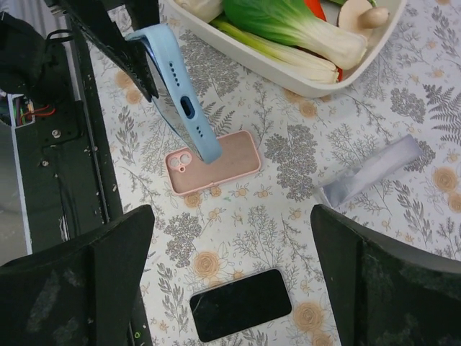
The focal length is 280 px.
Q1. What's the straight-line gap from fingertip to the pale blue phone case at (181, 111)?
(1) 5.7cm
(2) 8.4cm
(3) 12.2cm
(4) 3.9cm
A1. (1) 5.7cm

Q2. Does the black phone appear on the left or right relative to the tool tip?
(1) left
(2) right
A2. (2) right

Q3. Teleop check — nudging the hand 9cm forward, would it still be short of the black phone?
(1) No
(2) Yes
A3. (1) No

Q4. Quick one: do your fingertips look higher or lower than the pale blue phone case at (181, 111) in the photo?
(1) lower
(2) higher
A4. (1) lower

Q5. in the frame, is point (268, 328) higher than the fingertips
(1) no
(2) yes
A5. (1) no

